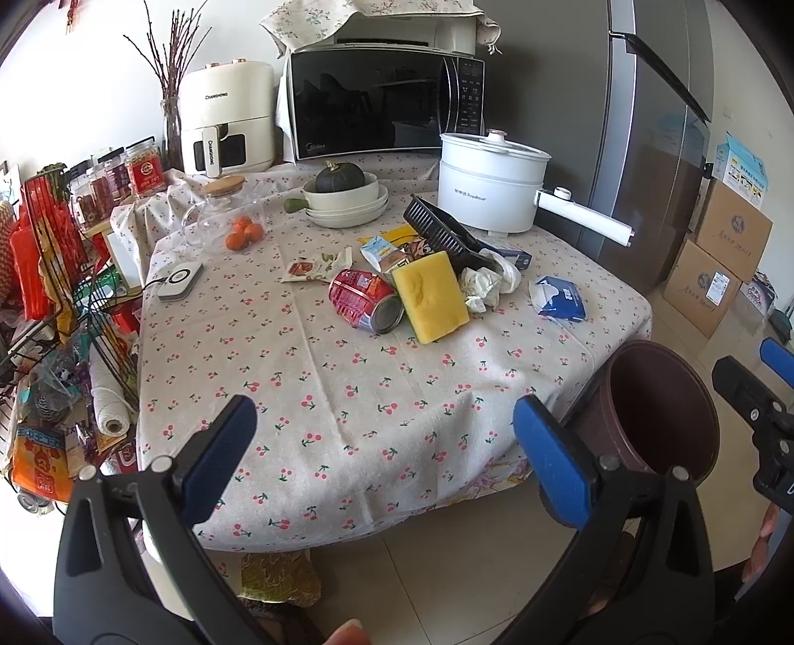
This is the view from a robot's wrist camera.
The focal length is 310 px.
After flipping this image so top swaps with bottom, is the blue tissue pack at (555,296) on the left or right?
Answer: right
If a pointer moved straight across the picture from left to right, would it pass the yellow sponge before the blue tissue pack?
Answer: yes
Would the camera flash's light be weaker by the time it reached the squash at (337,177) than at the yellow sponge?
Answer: yes
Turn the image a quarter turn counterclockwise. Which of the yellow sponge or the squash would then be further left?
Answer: the squash
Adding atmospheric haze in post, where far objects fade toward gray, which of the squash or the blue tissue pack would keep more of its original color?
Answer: the blue tissue pack
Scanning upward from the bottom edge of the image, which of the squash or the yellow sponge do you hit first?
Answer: the yellow sponge
